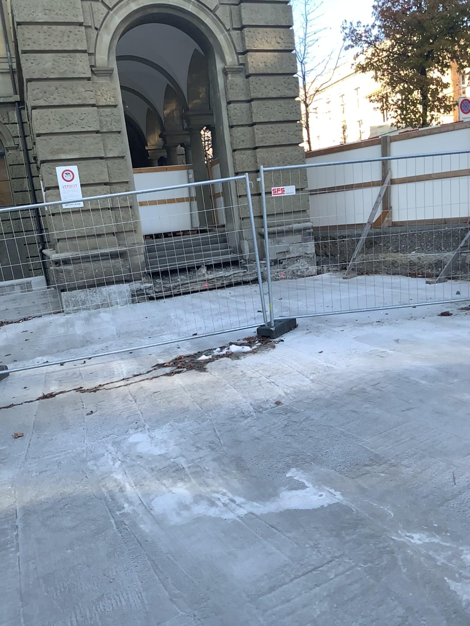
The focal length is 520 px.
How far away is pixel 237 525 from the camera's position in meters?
2.60

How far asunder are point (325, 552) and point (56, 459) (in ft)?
7.09

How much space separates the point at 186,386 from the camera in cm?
493

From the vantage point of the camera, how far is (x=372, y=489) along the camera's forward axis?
2.74 metres

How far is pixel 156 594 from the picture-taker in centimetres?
220

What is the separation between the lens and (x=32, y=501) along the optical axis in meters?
3.15

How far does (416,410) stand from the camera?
361cm

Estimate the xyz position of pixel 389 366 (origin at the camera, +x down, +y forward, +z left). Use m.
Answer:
(0.53, 4.56, -1.36)

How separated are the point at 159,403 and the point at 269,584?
254 cm

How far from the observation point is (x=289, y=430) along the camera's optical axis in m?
3.63

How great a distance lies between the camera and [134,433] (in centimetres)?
396

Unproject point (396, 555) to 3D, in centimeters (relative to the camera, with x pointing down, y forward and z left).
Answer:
(106, 222, -69)

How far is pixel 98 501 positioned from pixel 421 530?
1.77m

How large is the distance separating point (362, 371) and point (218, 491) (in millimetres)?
2051

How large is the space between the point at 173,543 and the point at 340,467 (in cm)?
105

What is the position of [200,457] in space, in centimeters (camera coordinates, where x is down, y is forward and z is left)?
(99, 341, 22)

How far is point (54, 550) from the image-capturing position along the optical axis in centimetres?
262
